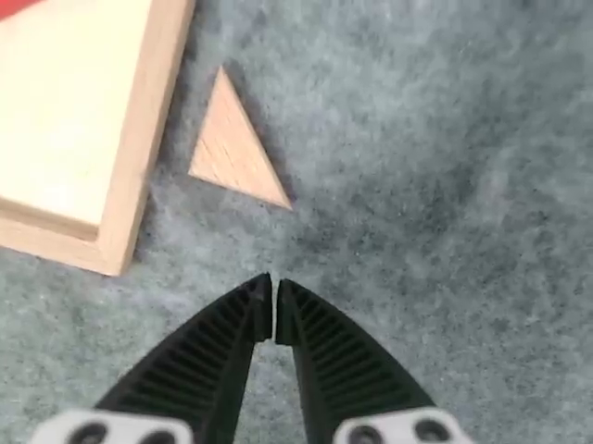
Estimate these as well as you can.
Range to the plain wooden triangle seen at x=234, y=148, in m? ~0.131 meters
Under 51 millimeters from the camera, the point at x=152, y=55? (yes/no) No
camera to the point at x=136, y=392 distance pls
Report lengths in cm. ~8.1 centimeters
